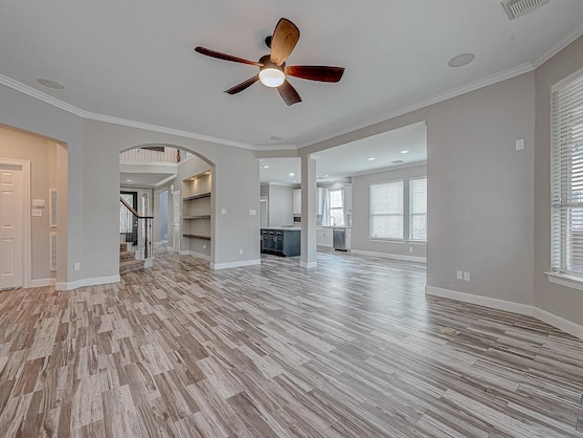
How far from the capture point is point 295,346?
2.38 m

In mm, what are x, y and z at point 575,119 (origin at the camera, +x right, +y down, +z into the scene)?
(2836, -985, 2498)

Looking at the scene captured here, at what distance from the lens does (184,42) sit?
2692 mm

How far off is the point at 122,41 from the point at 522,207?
4.63m

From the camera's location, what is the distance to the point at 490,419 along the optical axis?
144 cm

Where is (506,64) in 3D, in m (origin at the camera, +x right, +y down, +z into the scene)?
(2.45, -1.76, 2.90)

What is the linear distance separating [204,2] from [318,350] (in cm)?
301

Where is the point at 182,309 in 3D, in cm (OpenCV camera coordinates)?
(-135, 114, 344)

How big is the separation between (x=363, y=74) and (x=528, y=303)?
3.30m

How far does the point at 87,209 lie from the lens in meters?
4.67

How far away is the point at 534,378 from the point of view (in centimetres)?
179

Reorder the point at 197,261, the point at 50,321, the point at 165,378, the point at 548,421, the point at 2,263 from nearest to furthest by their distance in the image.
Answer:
the point at 548,421 < the point at 165,378 < the point at 50,321 < the point at 2,263 < the point at 197,261

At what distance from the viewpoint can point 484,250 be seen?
3.27 m

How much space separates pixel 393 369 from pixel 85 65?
4363mm

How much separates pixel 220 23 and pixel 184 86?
4.53 feet

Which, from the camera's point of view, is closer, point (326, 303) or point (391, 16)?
point (391, 16)

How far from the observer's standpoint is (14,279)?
4549 mm

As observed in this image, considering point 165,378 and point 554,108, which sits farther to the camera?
point 554,108

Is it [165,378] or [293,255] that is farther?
[293,255]

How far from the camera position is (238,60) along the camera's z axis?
2.41m

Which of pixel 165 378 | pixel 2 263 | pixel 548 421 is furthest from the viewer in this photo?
pixel 2 263

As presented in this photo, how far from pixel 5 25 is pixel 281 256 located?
6.77 m

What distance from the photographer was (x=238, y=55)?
2.89 m
